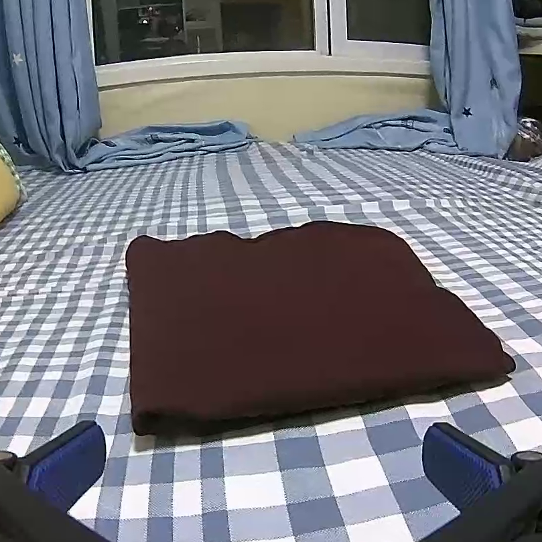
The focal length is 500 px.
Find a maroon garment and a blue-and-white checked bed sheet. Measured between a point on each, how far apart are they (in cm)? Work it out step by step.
Maroon garment: at (317, 315), depth ≈ 41.3 cm
Blue-and-white checked bed sheet: at (23, 351), depth ≈ 43.9 cm
Gap across the image ≈ 28.0 cm
Depth gap = 43.9 - 41.3 = 2.6 cm
Total distance = √(gap across the image² + depth gap²) = √(28.0² + 2.6²) = 28.1 cm
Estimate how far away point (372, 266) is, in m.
0.492
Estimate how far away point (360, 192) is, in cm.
92.4
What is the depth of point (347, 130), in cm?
151.8
